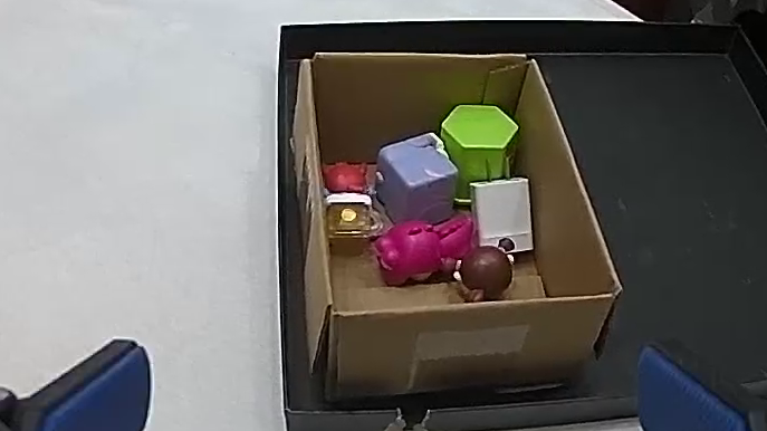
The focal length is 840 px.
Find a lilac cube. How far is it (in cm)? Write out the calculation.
Position in the image: (418, 180)
Endpoints: (416, 135), (416, 220)
Apparent size = 220 - 135 = 85 px
Actual size: about 5.8 cm
Depth = focal length * actual size / apparent size = 840 * 5.8 / 85 = 57.3 cm
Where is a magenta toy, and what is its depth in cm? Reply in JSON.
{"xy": [423, 247], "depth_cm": 51.4}
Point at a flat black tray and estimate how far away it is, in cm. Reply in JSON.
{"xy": [697, 191], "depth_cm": 61.9}
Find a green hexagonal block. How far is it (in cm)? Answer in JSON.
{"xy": [479, 137], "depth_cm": 55.1}
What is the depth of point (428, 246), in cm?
51.5
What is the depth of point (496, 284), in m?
0.501
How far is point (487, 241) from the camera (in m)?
0.537
